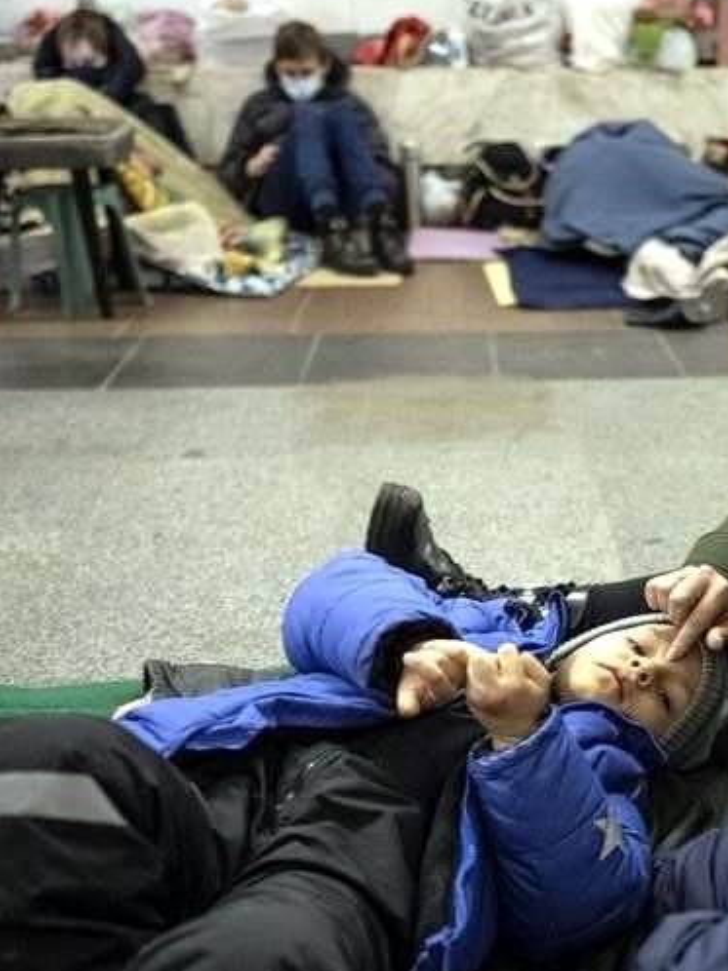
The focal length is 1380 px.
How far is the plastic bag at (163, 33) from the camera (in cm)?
569.9
